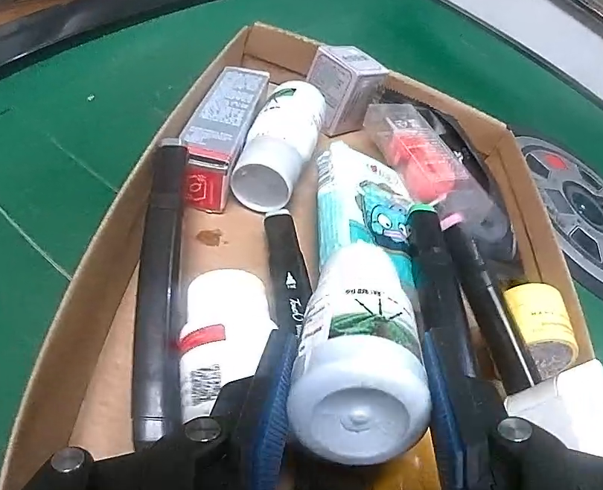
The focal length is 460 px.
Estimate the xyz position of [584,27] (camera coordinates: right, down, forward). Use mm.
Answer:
(808, -632, 1033)

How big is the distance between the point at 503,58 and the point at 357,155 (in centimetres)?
47.6

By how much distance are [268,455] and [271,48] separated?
26.2 centimetres

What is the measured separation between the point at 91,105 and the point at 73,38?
0.257ft

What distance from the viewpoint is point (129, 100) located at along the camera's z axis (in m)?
0.24

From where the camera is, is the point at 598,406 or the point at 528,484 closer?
the point at 528,484

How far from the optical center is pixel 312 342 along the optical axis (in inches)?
4.30

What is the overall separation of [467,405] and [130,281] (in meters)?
0.13

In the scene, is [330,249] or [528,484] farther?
[330,249]

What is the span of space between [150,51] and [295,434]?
0.27 metres

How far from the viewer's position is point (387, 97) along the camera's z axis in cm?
27.5

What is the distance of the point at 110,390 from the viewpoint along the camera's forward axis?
14.1 cm

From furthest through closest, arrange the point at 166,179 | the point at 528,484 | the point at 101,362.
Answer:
the point at 166,179
the point at 101,362
the point at 528,484

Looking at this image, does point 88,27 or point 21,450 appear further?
point 88,27

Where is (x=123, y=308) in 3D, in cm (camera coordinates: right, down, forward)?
(-6.7, 2.4, 16.3)

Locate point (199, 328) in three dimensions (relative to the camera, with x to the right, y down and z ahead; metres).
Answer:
(-0.032, 0.026, 0.138)

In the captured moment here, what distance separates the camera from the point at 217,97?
0.22 metres

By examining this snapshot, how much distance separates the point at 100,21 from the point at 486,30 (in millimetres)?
590

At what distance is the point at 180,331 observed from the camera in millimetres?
143

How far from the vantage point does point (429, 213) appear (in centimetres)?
18.4

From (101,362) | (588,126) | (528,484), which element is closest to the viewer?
(528,484)

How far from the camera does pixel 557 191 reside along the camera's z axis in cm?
34.4

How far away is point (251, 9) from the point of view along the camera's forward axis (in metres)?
0.38
